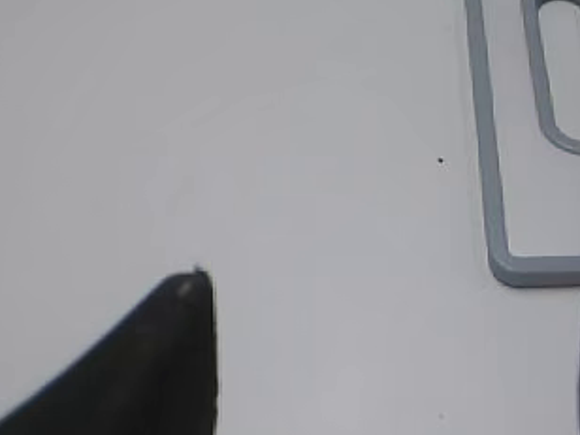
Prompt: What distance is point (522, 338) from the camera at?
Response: 36.0 cm.

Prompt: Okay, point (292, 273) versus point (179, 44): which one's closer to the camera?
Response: Point (292, 273).

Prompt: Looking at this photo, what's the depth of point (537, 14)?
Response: 44.0 cm.

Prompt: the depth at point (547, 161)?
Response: 39.4 cm.

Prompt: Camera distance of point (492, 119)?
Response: 41.1 cm.

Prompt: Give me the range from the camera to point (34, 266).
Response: 40.8 cm.

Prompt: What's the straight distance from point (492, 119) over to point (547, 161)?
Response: 3.3 cm.

